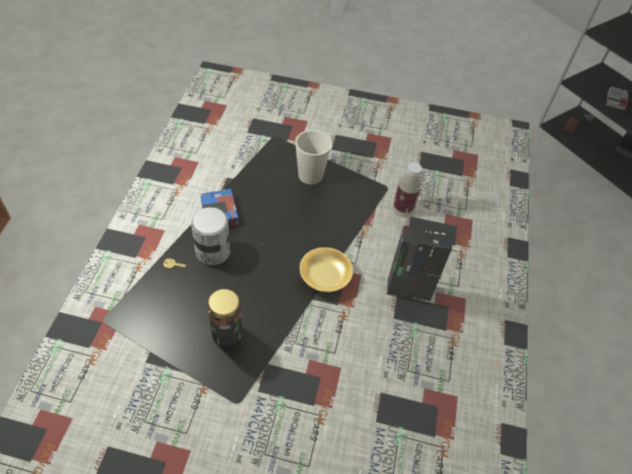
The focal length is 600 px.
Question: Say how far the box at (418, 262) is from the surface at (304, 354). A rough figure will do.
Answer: 0.3 m

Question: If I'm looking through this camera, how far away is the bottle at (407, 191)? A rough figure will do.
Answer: 1.3 m

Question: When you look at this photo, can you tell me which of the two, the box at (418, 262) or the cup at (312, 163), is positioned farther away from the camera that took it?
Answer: the cup

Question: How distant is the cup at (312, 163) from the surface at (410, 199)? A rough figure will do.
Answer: 0.2 m

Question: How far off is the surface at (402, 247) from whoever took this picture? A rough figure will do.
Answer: 1.1 m

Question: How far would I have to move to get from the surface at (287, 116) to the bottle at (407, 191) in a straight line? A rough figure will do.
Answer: 0.4 m

